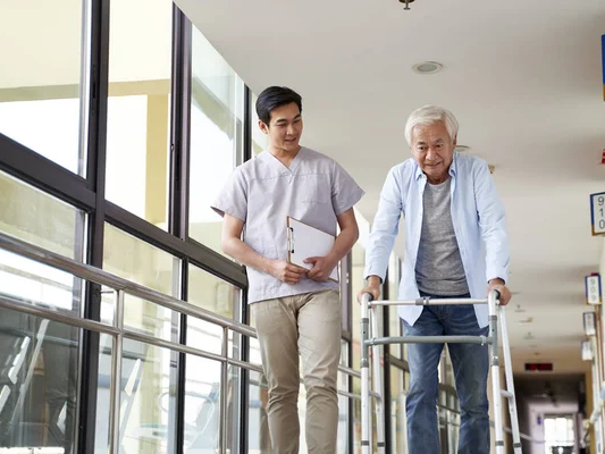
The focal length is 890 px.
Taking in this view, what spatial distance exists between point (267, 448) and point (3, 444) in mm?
2998

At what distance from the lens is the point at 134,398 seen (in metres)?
3.93

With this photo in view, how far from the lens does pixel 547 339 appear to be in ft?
57.9

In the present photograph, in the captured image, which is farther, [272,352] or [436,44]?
[436,44]

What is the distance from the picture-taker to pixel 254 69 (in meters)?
5.29

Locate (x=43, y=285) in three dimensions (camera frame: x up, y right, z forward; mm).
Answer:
(-211, -934, 3211)

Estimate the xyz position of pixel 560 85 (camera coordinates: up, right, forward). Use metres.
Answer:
(0.87, 1.59, 5.46)

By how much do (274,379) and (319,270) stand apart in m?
0.36

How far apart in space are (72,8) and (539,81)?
116 inches

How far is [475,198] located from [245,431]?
288 centimetres

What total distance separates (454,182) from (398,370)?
25.3 ft

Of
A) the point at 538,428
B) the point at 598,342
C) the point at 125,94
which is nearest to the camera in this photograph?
the point at 125,94

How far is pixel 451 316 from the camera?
112 inches

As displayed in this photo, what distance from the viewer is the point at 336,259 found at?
271 cm

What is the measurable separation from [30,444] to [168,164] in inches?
74.8

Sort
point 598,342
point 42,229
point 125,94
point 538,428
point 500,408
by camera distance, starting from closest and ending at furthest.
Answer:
point 500,408 < point 42,229 < point 125,94 < point 598,342 < point 538,428

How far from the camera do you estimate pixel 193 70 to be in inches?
197

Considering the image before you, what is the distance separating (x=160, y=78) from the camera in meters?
4.56

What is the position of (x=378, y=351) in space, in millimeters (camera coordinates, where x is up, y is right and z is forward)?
(-436, 267, 3109)

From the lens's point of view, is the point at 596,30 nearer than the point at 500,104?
Yes

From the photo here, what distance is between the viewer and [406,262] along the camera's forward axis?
292 centimetres

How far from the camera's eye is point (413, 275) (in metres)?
2.89

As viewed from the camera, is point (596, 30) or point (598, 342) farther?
point (598, 342)
